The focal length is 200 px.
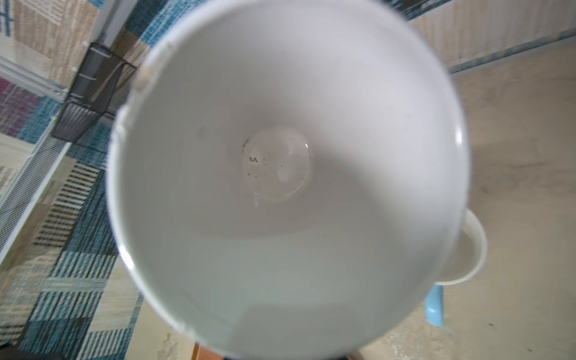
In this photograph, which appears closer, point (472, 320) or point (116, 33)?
point (472, 320)

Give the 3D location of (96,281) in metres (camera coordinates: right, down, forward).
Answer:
(-0.615, 0.317, 0.659)

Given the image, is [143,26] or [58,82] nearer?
[143,26]

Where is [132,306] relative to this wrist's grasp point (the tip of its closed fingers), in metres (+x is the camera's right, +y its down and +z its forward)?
(-0.547, 0.385, 0.633)

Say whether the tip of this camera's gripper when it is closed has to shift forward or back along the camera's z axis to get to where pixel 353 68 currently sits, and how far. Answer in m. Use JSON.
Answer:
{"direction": "back", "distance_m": 0.043}

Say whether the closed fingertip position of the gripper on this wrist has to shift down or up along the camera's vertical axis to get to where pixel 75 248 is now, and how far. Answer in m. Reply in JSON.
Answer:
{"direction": "down", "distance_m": 0.156}

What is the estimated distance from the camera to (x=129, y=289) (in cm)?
72.5

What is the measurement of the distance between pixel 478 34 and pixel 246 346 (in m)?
0.468

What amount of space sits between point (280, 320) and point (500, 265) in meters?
0.318

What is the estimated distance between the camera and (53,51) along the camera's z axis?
0.479 meters

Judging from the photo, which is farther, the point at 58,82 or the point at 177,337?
the point at 58,82

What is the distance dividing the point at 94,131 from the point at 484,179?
40.00 inches

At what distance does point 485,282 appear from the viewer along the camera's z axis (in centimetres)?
24.1

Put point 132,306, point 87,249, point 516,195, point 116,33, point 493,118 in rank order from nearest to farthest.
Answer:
point 516,195, point 493,118, point 116,33, point 87,249, point 132,306

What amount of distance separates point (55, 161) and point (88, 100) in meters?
0.373

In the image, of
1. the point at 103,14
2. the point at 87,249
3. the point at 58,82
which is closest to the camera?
the point at 103,14

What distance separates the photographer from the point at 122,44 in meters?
0.435

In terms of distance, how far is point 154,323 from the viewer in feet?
1.997

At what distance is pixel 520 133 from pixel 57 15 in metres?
0.802

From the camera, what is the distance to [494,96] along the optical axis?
301mm

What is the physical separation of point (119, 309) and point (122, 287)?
65 mm

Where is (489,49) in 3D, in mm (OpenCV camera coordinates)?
(327, -192, 323)

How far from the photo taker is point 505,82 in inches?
11.74

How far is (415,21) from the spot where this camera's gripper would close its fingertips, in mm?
403

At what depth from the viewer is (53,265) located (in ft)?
1.941

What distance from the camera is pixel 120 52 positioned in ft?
1.459

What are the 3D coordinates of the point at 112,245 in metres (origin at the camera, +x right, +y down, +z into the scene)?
(-0.595, 0.221, 0.700)
